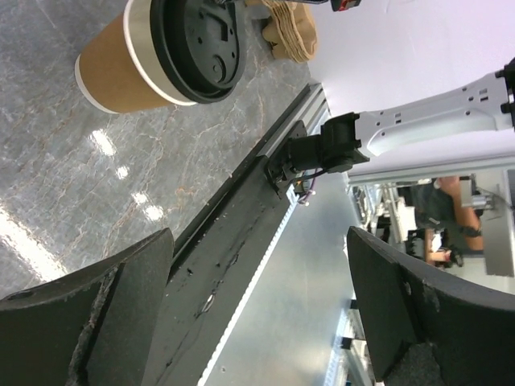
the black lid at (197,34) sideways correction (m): left: 0.041
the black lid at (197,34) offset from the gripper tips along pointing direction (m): 0.135
